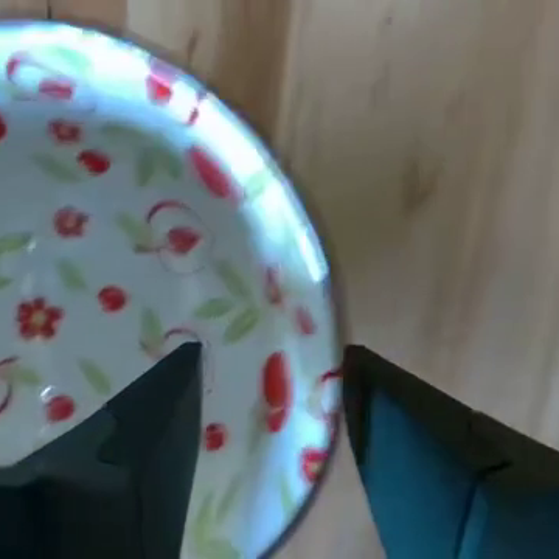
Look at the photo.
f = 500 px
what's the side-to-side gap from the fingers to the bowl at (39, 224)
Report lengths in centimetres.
Left 7.0 cm
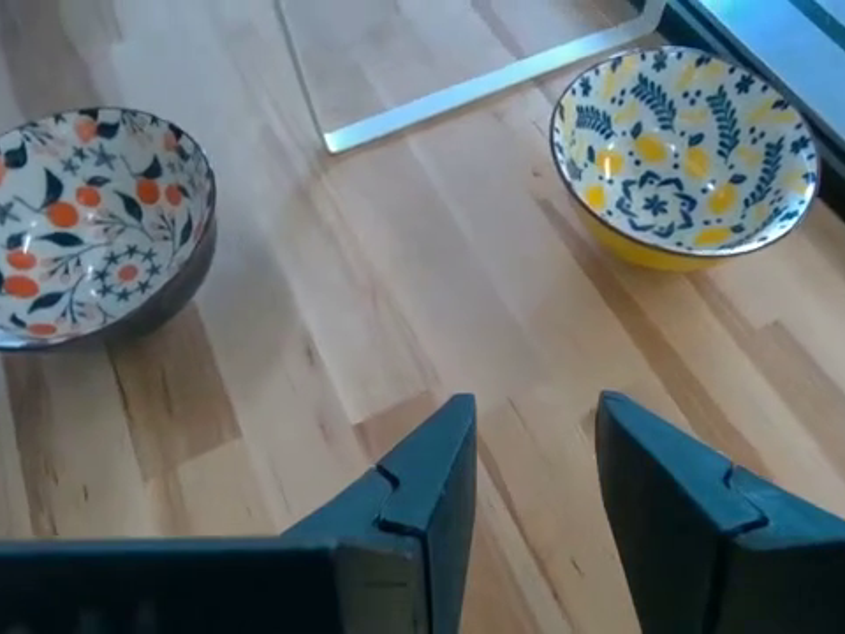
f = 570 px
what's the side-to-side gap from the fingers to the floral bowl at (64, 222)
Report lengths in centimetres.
Left 21.7 cm
